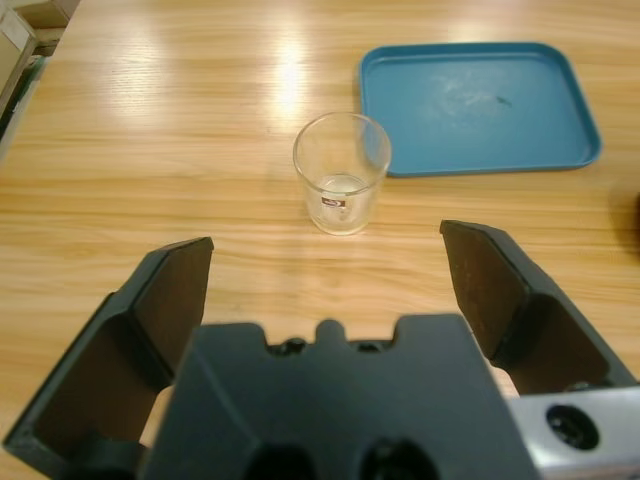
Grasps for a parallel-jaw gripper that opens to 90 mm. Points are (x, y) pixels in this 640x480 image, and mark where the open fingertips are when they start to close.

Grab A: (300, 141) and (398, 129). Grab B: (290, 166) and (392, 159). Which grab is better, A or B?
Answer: B

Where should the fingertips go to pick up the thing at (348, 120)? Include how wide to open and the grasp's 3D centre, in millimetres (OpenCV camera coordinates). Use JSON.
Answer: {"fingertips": [[288, 173], [396, 172]], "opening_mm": 90, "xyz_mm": [13, -71, 246]}

